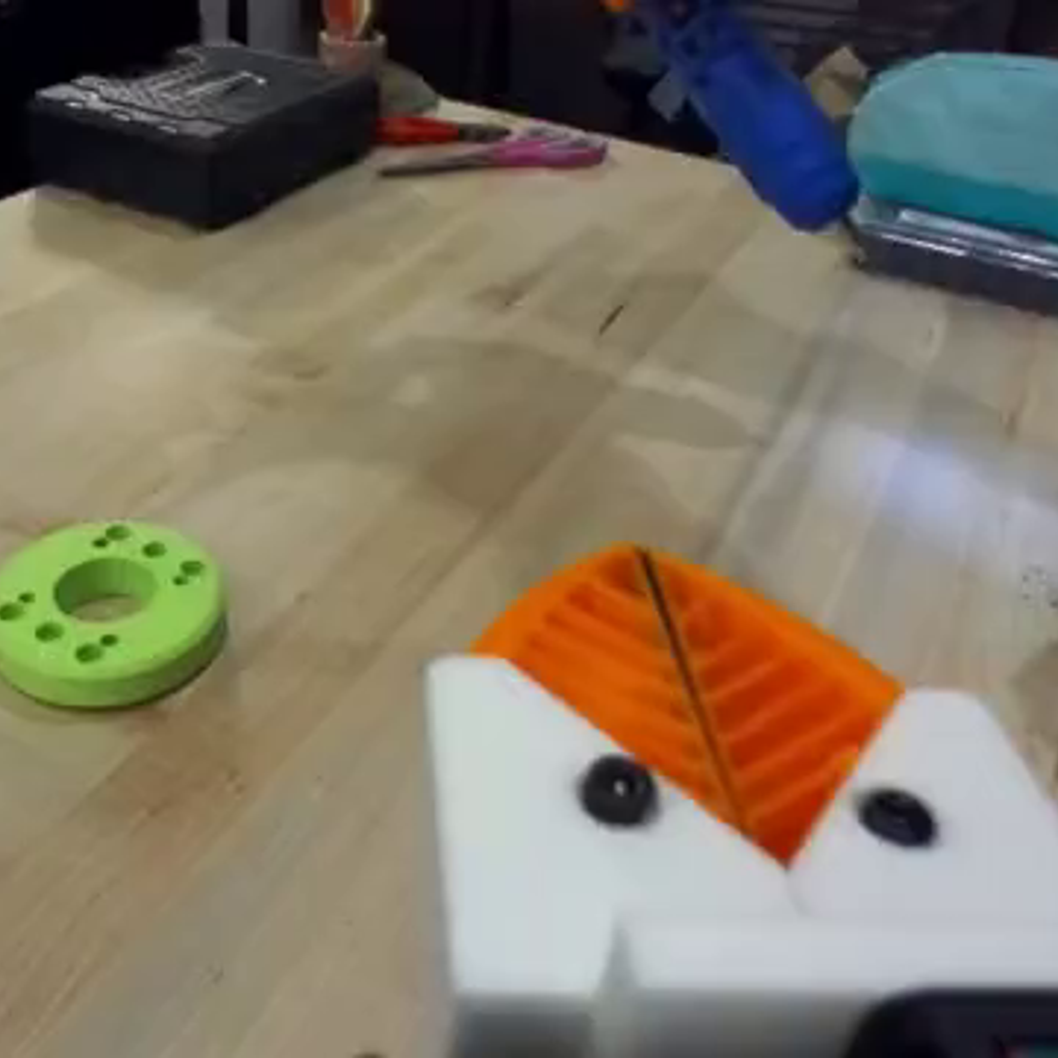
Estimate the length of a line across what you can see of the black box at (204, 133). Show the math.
Real span ≈ 23.6 cm
Edges: (34, 99), (351, 163)
Apparent span = √((351 - 34)² + (163 - 99)²) = 323 px
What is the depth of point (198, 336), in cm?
61.3
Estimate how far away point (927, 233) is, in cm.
72.6
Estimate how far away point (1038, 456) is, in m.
0.559
